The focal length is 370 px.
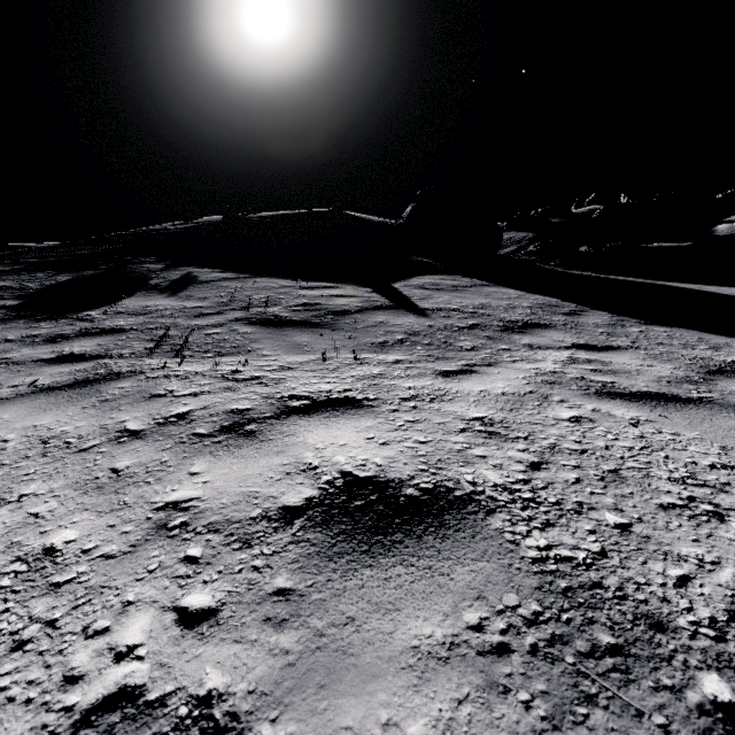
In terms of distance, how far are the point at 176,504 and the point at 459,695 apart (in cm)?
110

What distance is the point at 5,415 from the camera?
8.15 ft

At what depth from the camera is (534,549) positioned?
3.61ft

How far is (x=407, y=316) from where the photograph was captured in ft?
18.1

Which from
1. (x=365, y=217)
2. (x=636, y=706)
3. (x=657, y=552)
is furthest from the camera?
(x=365, y=217)

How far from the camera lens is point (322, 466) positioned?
4.99 feet

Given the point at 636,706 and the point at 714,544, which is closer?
the point at 636,706

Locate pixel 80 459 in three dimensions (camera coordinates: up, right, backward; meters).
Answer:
(-0.45, -1.39, -1.78)

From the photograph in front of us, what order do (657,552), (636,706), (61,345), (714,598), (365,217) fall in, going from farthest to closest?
(365,217) > (61,345) > (657,552) > (714,598) > (636,706)

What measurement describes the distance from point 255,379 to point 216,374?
412 mm

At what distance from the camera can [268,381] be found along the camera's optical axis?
2.83 metres

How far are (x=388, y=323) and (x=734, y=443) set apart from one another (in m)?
3.77

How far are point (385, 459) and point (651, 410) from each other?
193 cm

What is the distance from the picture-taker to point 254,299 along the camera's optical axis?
21.8ft

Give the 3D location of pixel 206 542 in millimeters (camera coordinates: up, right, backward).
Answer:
(-560, -516, -1176)

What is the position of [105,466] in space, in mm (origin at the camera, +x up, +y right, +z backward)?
(-457, -1208, -1692)

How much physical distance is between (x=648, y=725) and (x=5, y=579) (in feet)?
5.54

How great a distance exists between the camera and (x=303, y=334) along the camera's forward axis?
4.65 meters

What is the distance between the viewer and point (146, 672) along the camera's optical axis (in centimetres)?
83

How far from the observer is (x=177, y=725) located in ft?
2.42

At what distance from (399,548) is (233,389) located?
1.86 meters

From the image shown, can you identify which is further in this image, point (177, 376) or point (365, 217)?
point (365, 217)
